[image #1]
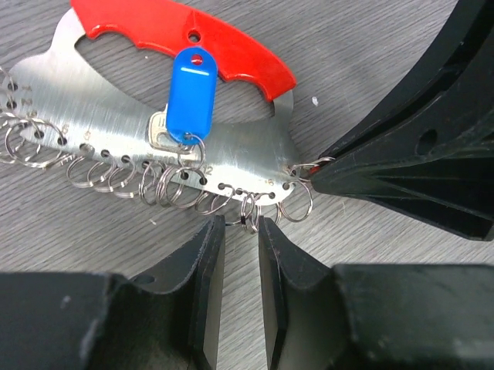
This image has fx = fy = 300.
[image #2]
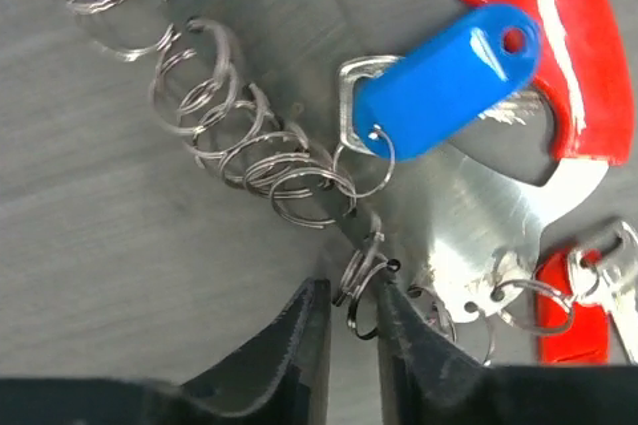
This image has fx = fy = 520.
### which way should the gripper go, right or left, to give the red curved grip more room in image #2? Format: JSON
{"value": "left"}

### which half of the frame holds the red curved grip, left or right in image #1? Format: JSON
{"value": "left"}

